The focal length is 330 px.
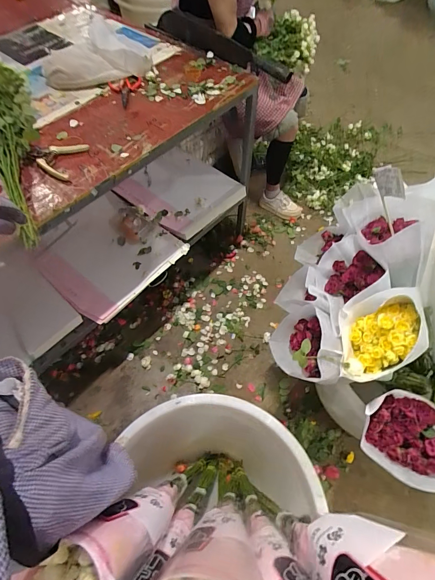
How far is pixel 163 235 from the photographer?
4.210ft

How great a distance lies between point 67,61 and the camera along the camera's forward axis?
1013 mm

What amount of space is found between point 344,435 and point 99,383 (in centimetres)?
99.1

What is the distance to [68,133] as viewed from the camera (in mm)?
908

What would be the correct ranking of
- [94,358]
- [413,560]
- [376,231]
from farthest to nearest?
1. [94,358]
2. [376,231]
3. [413,560]

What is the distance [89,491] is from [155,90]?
106.5 cm

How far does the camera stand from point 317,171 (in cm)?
194.3

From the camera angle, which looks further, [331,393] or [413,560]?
[331,393]

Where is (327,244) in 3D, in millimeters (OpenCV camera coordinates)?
(337, -140, 1006)

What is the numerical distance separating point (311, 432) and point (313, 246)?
2.359ft

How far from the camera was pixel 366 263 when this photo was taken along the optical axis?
849 mm

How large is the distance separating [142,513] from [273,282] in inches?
43.37

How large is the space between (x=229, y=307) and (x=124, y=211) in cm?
62.0

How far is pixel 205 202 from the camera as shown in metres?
1.32

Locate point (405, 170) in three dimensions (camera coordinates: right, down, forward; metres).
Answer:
(1.146, -0.725, 1.993)

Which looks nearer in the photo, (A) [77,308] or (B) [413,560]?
(B) [413,560]

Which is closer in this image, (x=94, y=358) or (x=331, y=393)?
(x=331, y=393)

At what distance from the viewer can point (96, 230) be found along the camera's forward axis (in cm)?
130.2

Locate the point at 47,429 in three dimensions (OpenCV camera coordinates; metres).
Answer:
(-0.243, 0.199, 0.469)

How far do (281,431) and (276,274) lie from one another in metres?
0.88

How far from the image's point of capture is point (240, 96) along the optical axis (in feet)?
3.07

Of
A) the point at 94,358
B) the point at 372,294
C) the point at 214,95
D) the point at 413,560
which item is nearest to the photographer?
the point at 413,560

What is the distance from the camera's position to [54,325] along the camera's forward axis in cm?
113.3
